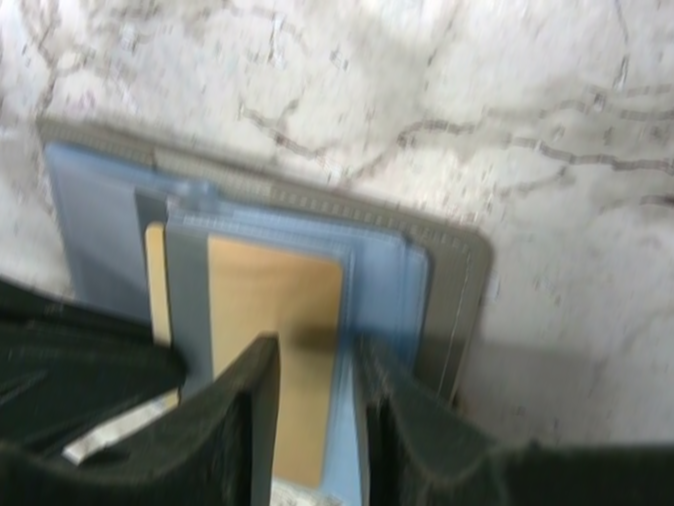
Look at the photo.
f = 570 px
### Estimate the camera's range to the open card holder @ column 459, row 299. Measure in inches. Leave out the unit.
5.4

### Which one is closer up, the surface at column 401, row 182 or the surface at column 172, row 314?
surface at column 401, row 182

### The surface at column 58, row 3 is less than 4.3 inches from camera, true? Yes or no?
no

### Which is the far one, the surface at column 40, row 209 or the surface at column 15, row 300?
surface at column 40, row 209

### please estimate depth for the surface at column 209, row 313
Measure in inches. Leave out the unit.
6.4

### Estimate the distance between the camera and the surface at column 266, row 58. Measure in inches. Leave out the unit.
5.9

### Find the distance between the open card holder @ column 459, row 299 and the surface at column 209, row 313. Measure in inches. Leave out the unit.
2.8

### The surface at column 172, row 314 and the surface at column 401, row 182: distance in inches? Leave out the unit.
3.1

